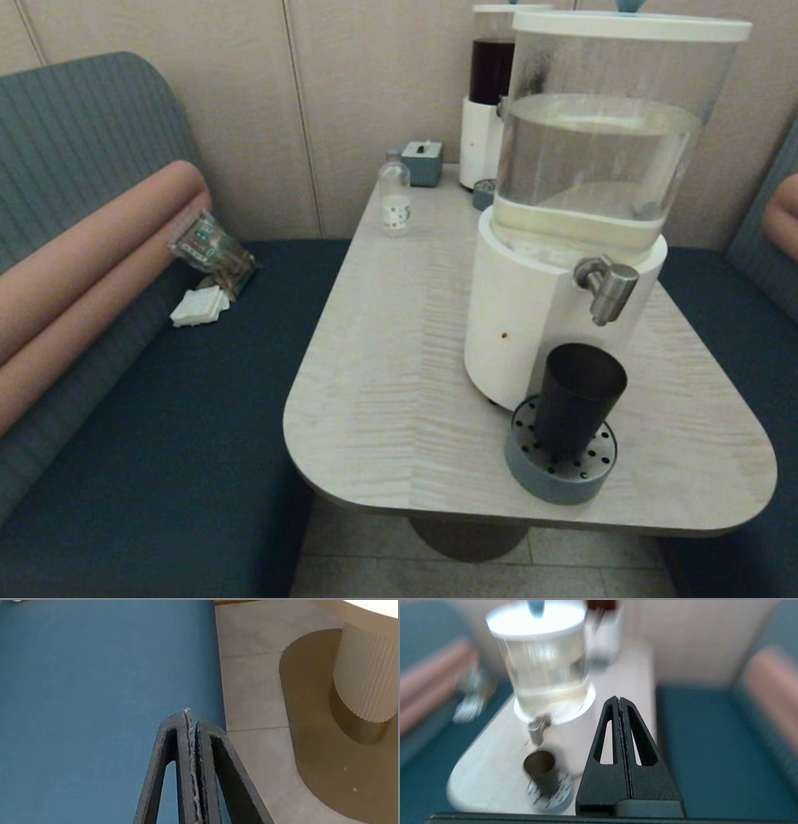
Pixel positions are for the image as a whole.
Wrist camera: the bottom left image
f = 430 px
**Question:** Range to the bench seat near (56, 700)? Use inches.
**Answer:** 31.4in

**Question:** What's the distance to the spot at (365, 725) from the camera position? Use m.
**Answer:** 1.154m

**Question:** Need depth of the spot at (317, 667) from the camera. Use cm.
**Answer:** 138.4cm

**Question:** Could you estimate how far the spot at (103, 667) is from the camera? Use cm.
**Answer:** 84.7cm

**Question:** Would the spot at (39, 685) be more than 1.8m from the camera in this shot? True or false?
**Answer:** false

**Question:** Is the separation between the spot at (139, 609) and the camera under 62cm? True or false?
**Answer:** false

